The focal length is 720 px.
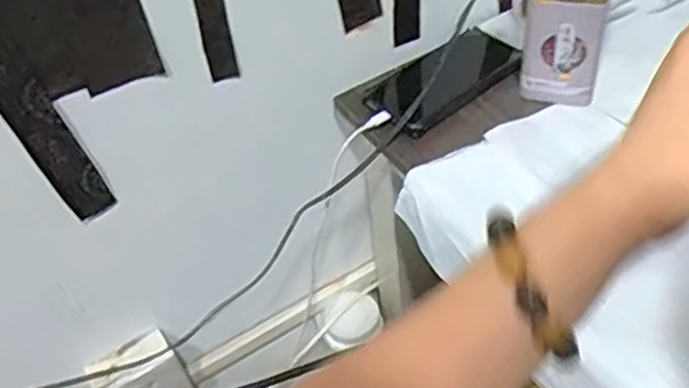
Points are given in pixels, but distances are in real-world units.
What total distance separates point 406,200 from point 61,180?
303mm

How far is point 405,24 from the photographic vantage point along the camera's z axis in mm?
747

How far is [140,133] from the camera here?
657 millimetres

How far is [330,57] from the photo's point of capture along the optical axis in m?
0.720

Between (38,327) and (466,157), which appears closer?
(466,157)

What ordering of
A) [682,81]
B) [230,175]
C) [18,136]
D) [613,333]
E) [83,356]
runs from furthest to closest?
[83,356], [230,175], [18,136], [613,333], [682,81]

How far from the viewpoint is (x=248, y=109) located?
69.9cm

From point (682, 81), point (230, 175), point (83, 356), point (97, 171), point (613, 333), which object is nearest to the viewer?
point (682, 81)

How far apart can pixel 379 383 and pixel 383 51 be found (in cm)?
47.4

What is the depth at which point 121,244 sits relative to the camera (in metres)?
0.735

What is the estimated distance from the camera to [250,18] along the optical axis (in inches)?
25.28

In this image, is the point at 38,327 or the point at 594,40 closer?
the point at 594,40

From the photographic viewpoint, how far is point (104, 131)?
643 millimetres

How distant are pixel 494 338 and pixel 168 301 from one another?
1.839 ft

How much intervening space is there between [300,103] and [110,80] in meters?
0.188

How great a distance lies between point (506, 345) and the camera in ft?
1.069

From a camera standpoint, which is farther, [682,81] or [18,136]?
[18,136]

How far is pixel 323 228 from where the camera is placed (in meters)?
0.884

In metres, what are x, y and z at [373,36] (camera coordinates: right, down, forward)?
(0.030, -0.162, 0.735)

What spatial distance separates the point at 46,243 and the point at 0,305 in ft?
0.293

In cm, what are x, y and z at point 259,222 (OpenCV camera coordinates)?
(-9.2, 3.0, 80.6)

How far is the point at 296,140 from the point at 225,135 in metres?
0.082

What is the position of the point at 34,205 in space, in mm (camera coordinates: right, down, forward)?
(-268, 9, 654)
